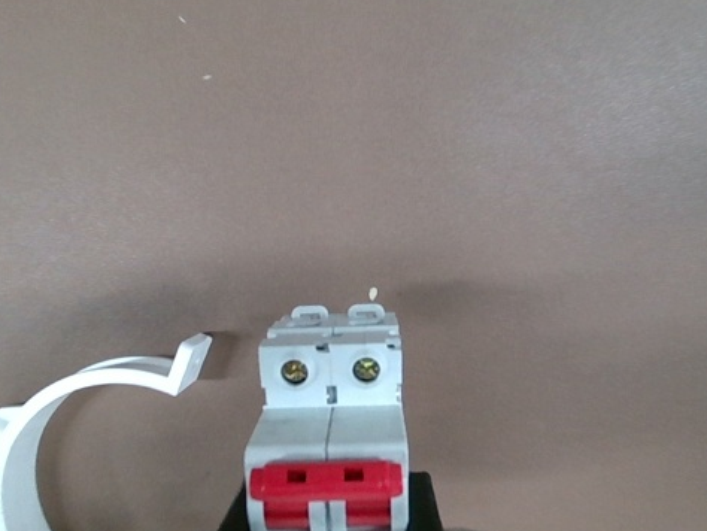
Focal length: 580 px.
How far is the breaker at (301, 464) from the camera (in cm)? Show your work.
Real size: about 3.5 cm
Edge pixels: (244, 466), (407, 462)
Size in pixels = sqrt((407 - 244)^2 + (466 - 462)^2) = 163 px
Depth = focal length * real size / size in pixels = 580 * 3.5 / 163 = 12.5 cm
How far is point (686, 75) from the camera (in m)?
0.209
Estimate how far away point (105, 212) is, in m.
0.234
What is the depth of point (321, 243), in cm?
22.9
